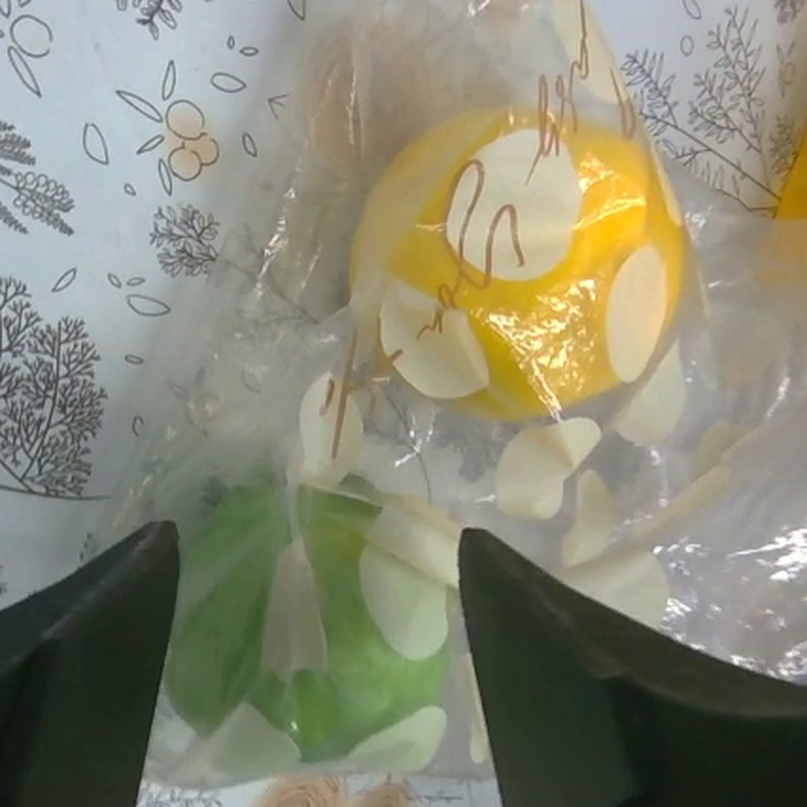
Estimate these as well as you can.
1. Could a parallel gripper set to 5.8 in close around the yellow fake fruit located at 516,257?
Yes
